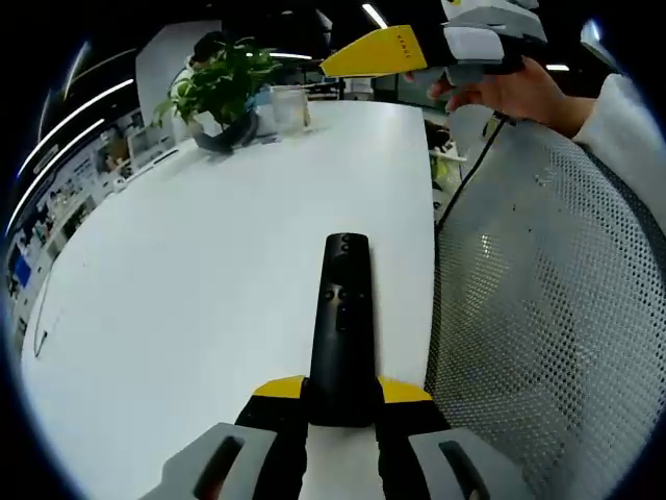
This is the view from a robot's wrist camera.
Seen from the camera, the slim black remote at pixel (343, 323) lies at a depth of 0.124 metres.
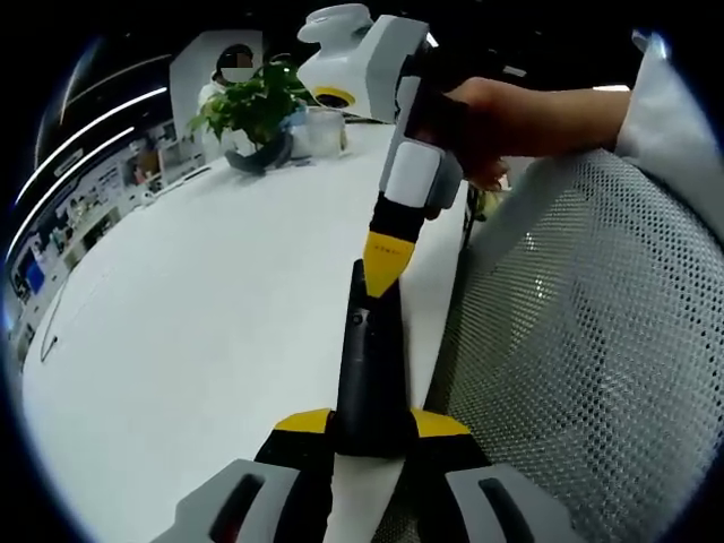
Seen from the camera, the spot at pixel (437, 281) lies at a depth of 0.200 metres.
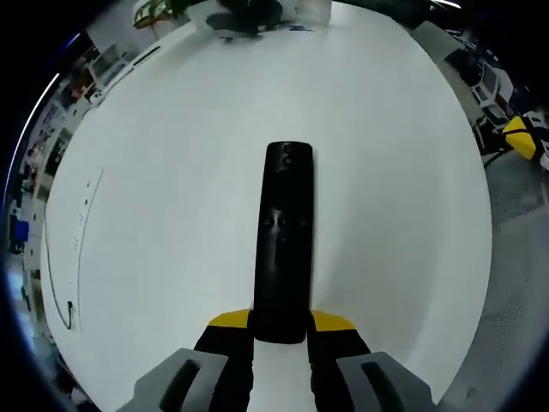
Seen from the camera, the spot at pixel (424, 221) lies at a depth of 0.132 metres.
